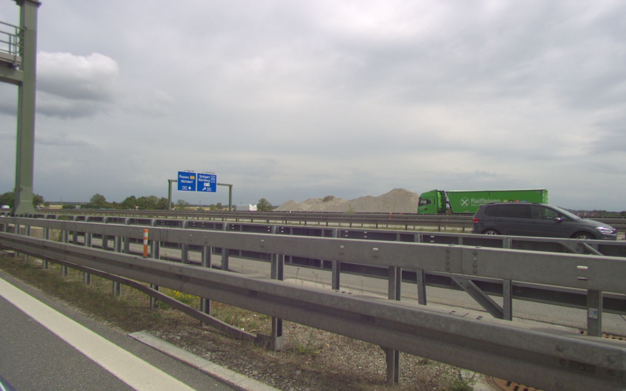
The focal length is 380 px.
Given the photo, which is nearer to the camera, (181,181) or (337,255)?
(337,255)

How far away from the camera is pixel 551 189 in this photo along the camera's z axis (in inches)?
1473

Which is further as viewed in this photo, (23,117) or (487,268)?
(23,117)

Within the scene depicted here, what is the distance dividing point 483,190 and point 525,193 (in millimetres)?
3949

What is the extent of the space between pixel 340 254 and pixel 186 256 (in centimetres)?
464

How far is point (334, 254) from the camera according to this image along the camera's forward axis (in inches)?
459

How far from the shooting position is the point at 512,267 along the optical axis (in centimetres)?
917

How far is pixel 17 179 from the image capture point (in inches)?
511

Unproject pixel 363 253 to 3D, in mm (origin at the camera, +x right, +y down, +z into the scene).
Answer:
(1585, 1769, 11931)

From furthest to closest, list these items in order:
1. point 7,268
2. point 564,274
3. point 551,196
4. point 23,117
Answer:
point 551,196
point 23,117
point 7,268
point 564,274

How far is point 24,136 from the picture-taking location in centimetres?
1317

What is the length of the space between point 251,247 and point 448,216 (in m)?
7.85

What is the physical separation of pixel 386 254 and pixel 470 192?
3397 cm

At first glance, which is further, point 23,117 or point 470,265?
point 23,117

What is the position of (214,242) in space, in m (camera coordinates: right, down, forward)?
(-4.13, 1.92, 15.74)

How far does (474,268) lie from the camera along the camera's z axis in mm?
9046

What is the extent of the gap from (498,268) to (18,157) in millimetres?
15456

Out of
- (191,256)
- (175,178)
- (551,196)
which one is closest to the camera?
(191,256)

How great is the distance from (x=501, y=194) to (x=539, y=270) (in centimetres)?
3468

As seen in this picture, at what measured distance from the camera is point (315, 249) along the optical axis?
1316 centimetres

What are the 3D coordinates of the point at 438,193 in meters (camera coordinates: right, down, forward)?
(14.64, -0.27, 44.63)

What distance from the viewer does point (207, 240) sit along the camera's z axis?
16870mm

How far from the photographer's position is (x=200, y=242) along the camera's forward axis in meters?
15.8
